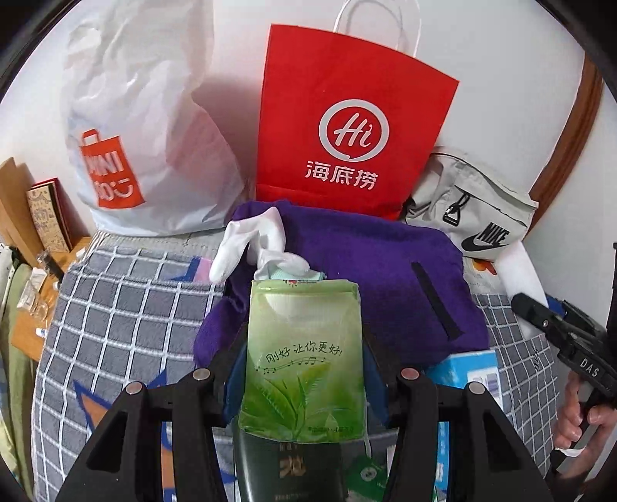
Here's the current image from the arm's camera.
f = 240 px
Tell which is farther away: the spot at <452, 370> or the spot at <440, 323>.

The farther one is the spot at <440, 323>.

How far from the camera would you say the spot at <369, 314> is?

That's 11.0 inches.

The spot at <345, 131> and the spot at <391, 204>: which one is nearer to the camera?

The closer one is the spot at <345, 131>.

